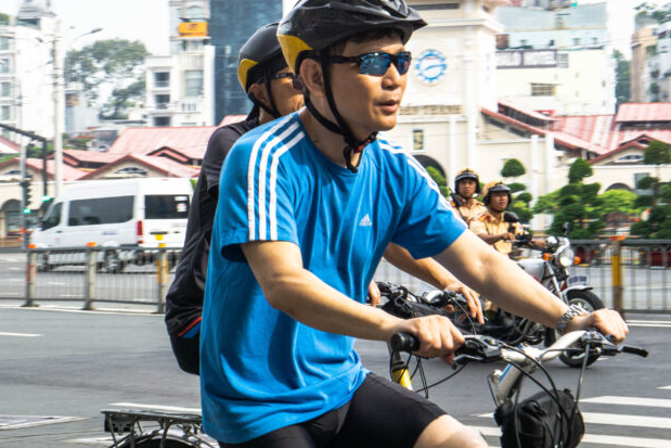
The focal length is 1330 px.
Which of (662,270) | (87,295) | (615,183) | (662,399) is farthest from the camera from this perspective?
(615,183)

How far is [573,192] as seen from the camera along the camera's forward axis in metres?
36.3

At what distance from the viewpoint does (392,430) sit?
2.97 meters

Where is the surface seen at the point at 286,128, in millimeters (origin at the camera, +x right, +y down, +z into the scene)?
(-105, -206, 2873)

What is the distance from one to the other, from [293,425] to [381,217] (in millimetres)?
506

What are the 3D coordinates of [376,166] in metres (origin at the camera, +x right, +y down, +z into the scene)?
(0.09, -0.13, 2.98)

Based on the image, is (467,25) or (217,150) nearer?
(217,150)

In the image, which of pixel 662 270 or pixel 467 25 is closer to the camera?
pixel 662 270

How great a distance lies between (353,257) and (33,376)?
9.94 metres

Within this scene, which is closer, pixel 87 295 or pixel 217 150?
pixel 217 150

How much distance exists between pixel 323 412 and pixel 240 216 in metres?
0.49

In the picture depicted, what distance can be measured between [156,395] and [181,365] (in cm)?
690

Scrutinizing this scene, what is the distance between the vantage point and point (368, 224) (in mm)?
2943

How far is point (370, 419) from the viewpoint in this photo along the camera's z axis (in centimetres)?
299

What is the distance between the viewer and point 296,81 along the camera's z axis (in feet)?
10.00

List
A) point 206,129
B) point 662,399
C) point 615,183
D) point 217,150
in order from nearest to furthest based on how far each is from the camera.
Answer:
point 217,150
point 662,399
point 615,183
point 206,129

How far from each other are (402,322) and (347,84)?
0.55 m

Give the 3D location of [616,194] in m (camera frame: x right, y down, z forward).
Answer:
(9.22, -0.96, 43.65)

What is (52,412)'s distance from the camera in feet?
32.4

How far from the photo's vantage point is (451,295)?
376cm

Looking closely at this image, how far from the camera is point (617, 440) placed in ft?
26.3

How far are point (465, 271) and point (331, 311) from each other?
0.51 meters

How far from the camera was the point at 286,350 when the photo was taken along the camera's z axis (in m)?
2.87
